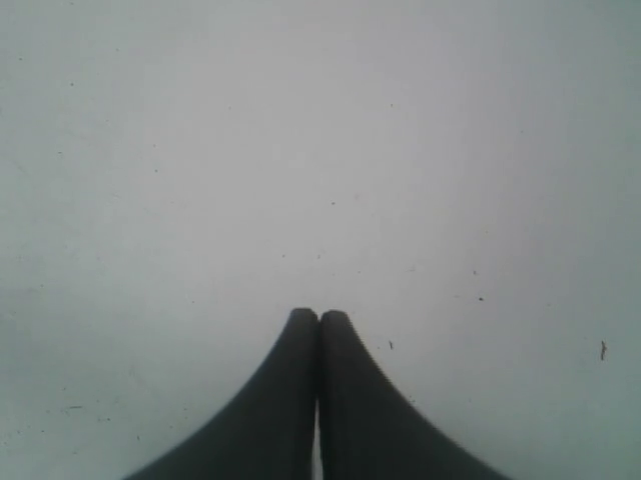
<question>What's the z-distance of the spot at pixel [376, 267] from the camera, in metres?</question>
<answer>0.343 m.</answer>
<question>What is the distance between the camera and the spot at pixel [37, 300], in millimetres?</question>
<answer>287 mm.</answer>
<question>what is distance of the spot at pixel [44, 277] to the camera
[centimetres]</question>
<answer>29.1 cm.</answer>
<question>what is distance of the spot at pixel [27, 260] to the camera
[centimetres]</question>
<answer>29.1 cm.</answer>
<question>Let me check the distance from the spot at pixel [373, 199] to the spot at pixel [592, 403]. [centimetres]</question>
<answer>21.6 cm.</answer>
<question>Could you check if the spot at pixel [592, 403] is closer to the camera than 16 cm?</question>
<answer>Nope.</answer>
